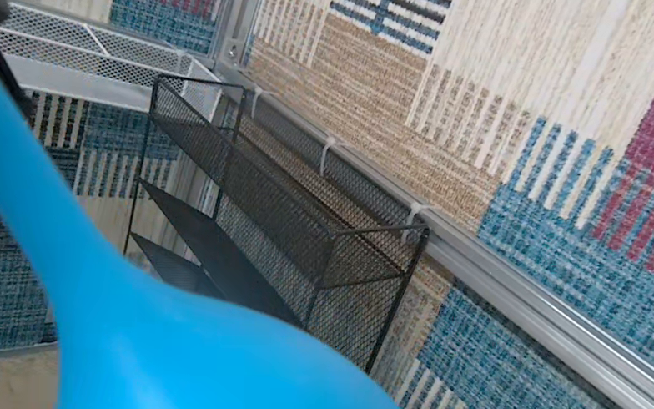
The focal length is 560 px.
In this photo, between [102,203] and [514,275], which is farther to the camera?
[102,203]

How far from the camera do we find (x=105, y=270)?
7.6 cm

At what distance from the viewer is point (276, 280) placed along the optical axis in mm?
720

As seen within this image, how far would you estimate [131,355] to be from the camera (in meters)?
0.076

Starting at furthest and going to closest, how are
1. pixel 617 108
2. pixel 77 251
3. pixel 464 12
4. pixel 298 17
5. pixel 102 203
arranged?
pixel 102 203
pixel 298 17
pixel 464 12
pixel 617 108
pixel 77 251

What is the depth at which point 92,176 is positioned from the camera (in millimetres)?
750

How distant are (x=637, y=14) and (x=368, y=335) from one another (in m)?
0.372

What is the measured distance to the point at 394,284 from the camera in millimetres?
538

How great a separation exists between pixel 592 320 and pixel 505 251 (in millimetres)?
91

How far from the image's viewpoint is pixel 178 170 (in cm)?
83.0

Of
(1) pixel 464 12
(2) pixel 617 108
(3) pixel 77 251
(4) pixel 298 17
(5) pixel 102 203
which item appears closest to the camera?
(3) pixel 77 251

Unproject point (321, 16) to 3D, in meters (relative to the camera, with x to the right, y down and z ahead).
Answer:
(-0.008, -0.201, 0.674)

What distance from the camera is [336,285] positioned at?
460 mm

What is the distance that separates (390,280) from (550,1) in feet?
0.857

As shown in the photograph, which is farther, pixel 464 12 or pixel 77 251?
pixel 464 12

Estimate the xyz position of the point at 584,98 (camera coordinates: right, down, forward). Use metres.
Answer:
(0.203, -0.077, 0.460)

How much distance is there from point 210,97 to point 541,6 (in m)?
0.386

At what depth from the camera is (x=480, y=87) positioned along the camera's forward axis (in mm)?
525

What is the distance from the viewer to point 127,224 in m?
0.812

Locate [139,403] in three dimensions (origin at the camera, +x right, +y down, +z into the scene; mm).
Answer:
(-25, 25, 74)

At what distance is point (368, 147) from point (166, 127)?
0.719ft

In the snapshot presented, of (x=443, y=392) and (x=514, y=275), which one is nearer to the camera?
(x=514, y=275)

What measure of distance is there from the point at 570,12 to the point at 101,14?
0.507 meters
